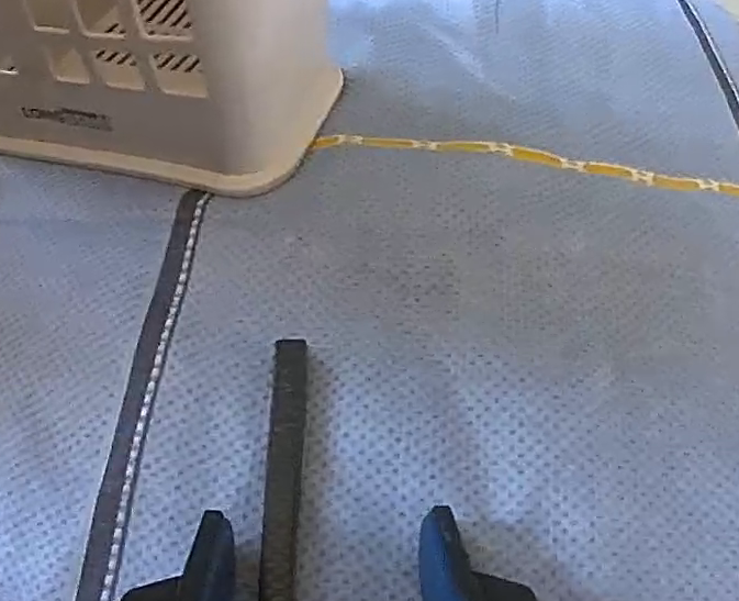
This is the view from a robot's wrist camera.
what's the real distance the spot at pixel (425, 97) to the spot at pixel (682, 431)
0.102 metres.

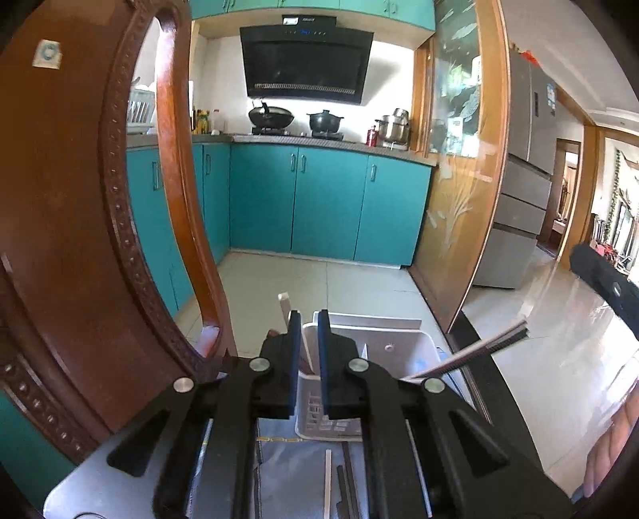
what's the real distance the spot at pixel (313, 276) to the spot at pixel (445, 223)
0.829 metres.

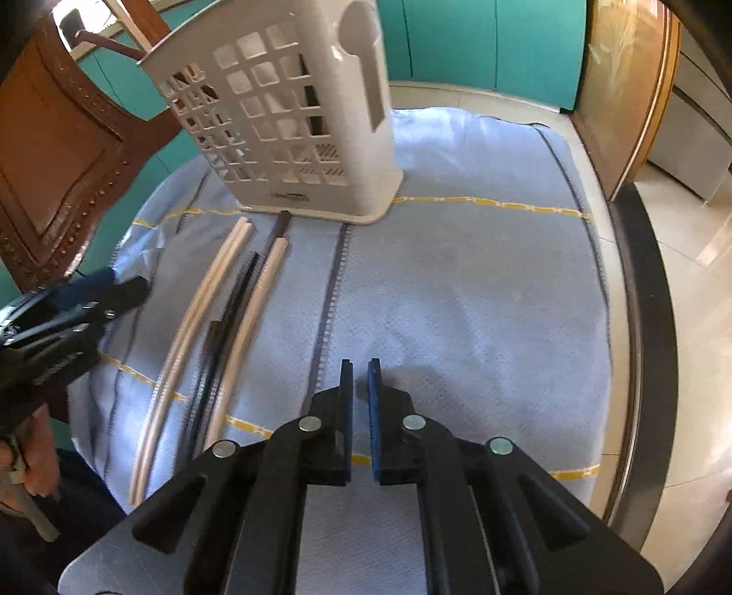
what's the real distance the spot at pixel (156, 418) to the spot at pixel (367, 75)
0.211 metres.

